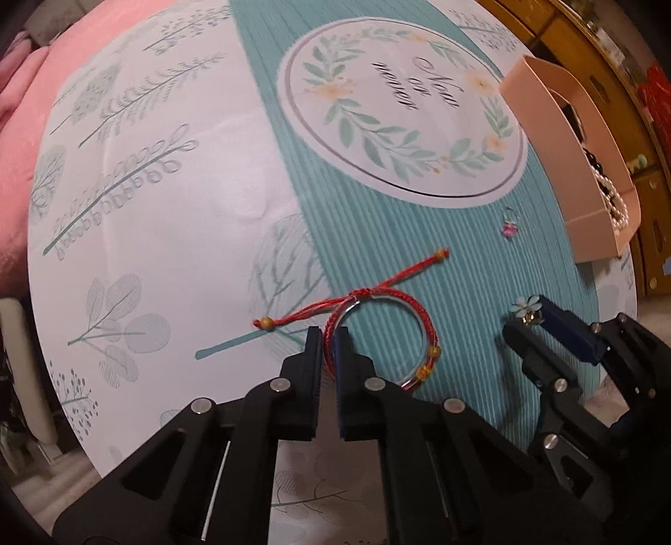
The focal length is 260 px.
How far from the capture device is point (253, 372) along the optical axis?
127 mm

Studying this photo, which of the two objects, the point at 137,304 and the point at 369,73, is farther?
the point at 369,73

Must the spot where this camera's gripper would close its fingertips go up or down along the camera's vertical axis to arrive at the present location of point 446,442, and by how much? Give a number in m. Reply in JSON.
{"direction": "down", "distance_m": 0.017}

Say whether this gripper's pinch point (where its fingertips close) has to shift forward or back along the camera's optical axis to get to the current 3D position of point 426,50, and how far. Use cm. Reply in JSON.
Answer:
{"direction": "forward", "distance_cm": 2.7}

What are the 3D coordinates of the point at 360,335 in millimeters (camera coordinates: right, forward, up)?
(16, 131, -38)

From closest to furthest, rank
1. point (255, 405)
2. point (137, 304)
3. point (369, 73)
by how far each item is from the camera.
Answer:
point (255, 405) < point (137, 304) < point (369, 73)

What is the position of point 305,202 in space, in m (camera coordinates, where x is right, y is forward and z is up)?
(-0.013, 0.138, 0.033)

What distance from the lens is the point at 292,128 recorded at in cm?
14.2

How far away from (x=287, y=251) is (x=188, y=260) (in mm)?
58

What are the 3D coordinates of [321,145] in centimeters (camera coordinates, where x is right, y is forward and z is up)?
(-0.4, 14.2, 7.0)

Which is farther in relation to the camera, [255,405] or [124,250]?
[124,250]

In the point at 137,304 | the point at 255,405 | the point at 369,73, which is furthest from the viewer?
the point at 369,73

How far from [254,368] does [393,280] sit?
8.8 cm

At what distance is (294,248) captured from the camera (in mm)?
135

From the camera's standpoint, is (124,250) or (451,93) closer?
(124,250)

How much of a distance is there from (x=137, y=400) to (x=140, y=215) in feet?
0.410

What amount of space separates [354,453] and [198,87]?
275 millimetres

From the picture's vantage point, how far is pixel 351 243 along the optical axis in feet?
0.447

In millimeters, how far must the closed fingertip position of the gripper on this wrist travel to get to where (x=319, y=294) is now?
20

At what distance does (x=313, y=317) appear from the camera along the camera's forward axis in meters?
0.131

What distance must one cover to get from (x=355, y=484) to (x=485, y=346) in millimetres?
122

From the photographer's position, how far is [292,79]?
0.482ft

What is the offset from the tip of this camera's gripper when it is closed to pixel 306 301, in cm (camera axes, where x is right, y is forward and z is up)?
(-1.1, 0.2, 1.5)

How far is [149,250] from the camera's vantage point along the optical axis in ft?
0.431

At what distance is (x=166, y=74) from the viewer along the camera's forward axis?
146mm

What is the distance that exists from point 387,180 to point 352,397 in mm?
115

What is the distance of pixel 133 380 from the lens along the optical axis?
0.122 m
